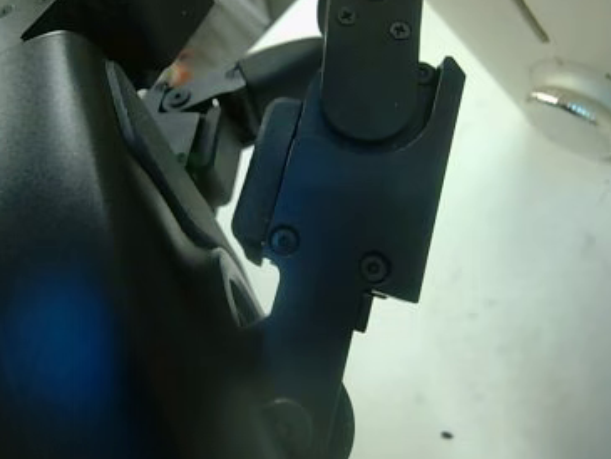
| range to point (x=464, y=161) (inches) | 10.3 |
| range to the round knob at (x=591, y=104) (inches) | 6.2 |
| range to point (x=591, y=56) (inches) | 5.9 |
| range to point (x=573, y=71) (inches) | 6.2 |
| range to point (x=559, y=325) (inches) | 7.8 |
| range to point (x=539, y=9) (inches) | 5.6 |
